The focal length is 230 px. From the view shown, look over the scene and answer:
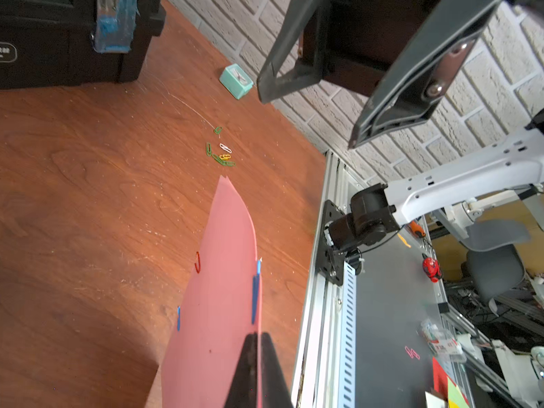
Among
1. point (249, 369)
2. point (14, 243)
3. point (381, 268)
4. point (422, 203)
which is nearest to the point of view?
point (249, 369)

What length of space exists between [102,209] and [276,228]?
27.3 centimetres

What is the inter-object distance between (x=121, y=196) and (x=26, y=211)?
0.087m

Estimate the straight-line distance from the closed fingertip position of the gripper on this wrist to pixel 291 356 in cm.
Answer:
29.0

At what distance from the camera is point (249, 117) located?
1.747 feet

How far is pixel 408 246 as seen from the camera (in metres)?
0.762

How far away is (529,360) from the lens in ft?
2.395

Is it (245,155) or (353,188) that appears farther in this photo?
(353,188)

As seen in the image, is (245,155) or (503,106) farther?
(503,106)

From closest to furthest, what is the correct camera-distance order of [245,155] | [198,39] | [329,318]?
[329,318], [245,155], [198,39]

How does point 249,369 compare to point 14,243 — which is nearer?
point 249,369

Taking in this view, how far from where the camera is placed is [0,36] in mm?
207

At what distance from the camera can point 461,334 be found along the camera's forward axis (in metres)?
0.703

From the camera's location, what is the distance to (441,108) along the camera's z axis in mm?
583

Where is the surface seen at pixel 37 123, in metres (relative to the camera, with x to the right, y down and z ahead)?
(-0.277, -0.090, 0.258)

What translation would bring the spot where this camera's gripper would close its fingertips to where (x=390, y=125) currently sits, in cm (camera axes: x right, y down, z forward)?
(8.1, -10.0, 5.9)

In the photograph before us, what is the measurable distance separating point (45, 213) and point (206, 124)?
0.278m

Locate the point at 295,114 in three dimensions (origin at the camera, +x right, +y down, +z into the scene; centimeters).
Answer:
(6.5, -23.9, 67.1)

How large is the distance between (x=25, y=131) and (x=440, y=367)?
86.1 cm

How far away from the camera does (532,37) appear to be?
47.3cm

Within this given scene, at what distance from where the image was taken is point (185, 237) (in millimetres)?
310

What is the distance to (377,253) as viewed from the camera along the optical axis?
0.622 metres

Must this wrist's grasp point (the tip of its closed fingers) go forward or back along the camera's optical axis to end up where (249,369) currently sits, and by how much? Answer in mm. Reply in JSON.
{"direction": "back", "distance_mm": 24}

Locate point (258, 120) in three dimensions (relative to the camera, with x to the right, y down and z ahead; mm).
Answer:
(-34, -184, 548)

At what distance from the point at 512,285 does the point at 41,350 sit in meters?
1.888

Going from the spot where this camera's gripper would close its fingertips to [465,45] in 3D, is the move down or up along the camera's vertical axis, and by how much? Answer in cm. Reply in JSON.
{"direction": "up", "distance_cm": 12.7}
